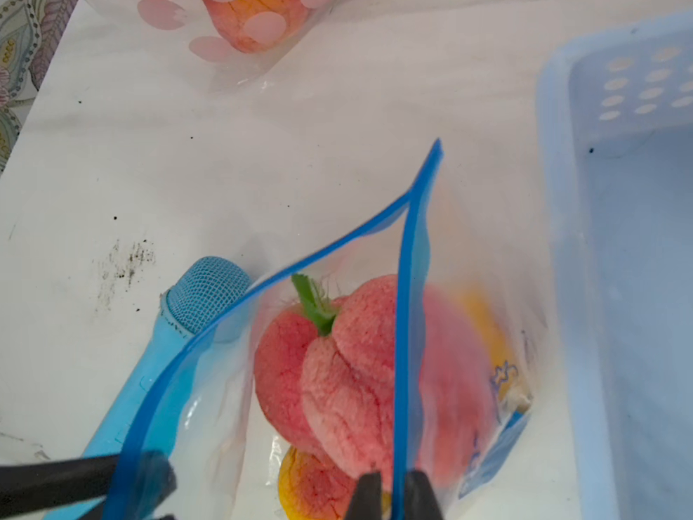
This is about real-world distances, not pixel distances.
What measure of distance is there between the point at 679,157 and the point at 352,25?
0.196 m

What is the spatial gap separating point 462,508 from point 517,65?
0.216 meters

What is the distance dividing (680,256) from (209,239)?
0.271m

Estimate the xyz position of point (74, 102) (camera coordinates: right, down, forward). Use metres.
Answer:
(-0.217, -0.120, 0.397)

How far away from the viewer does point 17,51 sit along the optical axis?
457mm

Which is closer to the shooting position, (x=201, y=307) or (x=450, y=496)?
(x=450, y=496)

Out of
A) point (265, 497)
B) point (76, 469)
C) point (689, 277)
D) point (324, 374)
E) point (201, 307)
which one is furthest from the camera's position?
point (265, 497)

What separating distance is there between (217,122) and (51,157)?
0.166 metres

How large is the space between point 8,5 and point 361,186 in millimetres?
386

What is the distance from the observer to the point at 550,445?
222 millimetres

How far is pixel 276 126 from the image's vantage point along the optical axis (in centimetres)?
30.7

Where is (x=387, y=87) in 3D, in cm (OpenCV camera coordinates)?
(2.5, -9.6, 27.4)

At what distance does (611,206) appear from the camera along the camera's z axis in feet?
0.705

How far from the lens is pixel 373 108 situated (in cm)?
27.7

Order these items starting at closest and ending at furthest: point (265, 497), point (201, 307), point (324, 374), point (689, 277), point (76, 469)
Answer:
point (76, 469)
point (324, 374)
point (689, 277)
point (201, 307)
point (265, 497)

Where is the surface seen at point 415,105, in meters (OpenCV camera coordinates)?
(0.040, -0.083, 0.265)

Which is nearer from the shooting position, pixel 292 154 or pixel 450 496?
pixel 450 496

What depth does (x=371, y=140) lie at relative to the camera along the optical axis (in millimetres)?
276

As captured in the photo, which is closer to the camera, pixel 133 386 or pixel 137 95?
pixel 133 386

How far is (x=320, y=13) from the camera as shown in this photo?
0.291 meters

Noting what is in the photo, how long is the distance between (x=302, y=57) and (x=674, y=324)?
0.825ft

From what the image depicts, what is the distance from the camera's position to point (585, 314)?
0.483 feet

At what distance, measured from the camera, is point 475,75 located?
0.251 m
